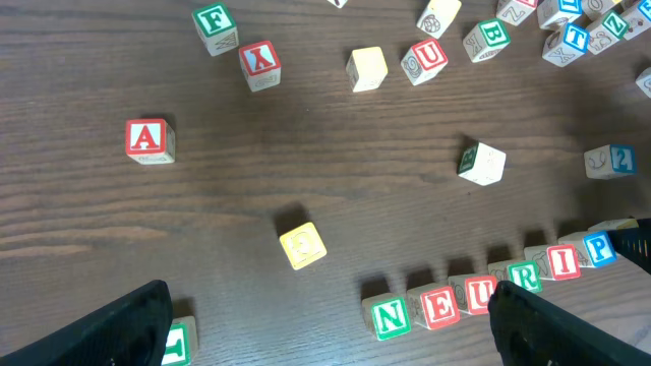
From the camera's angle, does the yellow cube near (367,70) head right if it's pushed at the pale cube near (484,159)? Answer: yes
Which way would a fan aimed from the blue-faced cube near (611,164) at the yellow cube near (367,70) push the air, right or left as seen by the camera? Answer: left
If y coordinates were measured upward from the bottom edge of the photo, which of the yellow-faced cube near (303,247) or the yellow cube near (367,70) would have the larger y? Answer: the yellow cube
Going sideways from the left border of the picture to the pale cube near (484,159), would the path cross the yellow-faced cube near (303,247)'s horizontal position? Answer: yes
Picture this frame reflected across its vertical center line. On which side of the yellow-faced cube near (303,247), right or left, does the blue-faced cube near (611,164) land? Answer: left
